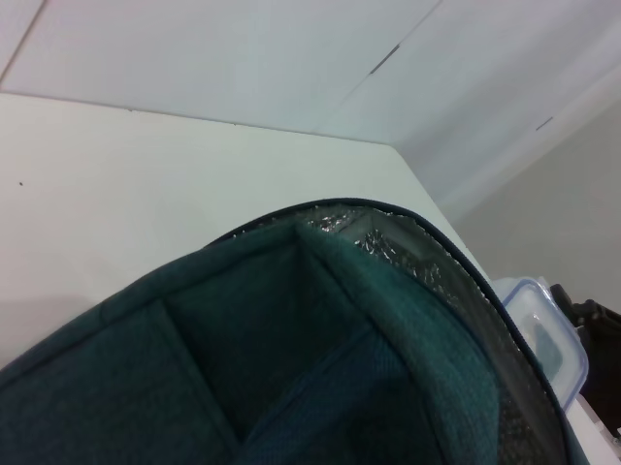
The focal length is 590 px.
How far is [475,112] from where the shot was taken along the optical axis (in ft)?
3.057

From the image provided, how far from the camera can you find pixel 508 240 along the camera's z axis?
1529 mm

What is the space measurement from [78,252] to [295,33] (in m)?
0.268

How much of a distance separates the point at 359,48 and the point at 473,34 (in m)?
0.181

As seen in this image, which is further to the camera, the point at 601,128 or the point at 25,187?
the point at 601,128

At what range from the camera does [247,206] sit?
20.72 inches

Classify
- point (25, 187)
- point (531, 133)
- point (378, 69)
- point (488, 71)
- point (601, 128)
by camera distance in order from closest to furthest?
1. point (25, 187)
2. point (378, 69)
3. point (488, 71)
4. point (531, 133)
5. point (601, 128)

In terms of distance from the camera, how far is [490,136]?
3.568 ft

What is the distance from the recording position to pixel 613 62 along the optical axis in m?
1.088

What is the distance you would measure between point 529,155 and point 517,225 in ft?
0.654

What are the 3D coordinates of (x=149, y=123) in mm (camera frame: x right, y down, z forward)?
(-129, -94, 498)

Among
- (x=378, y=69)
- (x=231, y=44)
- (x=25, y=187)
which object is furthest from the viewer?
(x=378, y=69)

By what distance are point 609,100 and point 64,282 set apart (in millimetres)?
1335

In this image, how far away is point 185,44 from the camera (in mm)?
452

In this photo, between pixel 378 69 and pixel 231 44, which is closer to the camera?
pixel 231 44

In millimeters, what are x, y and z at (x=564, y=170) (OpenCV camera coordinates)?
(639, -158, 1465)

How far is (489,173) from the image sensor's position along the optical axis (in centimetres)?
135.0

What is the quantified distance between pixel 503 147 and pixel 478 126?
0.793 feet

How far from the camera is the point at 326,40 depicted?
542 mm

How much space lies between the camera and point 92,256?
1.218 feet

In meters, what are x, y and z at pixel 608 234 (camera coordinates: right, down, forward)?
(0.724, -0.001, 1.418)

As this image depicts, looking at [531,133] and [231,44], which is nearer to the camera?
[231,44]

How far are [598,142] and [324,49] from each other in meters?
1.110
